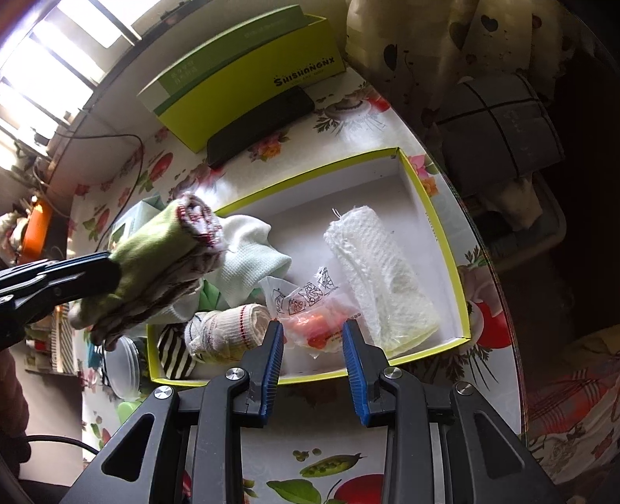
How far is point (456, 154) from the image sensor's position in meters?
0.375

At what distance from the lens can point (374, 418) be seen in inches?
2.44

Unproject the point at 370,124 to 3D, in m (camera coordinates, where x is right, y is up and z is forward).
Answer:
(0.066, 0.142, 0.235)

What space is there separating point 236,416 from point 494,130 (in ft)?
1.845

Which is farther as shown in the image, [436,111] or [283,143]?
[436,111]

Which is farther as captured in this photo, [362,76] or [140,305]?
[362,76]

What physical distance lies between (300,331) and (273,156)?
0.204 m

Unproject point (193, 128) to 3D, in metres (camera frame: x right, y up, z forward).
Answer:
(-0.176, 0.190, 0.302)

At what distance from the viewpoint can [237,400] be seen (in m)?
0.068

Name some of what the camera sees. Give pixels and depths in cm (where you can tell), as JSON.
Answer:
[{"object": "clear bag", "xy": [311, 312]}, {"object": "white towel roll", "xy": [378, 281], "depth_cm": 15.2}, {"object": "white cloth", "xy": [252, 253], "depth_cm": 18.4}]

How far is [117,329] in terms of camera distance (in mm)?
105

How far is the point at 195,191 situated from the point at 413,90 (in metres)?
0.376

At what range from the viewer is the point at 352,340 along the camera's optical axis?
100mm

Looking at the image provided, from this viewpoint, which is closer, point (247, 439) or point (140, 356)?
point (247, 439)

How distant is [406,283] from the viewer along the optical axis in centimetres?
15.0

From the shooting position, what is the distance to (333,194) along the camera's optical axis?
0.216 meters

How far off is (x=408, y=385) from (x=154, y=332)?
0.251 metres

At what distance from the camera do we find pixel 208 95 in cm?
26.5
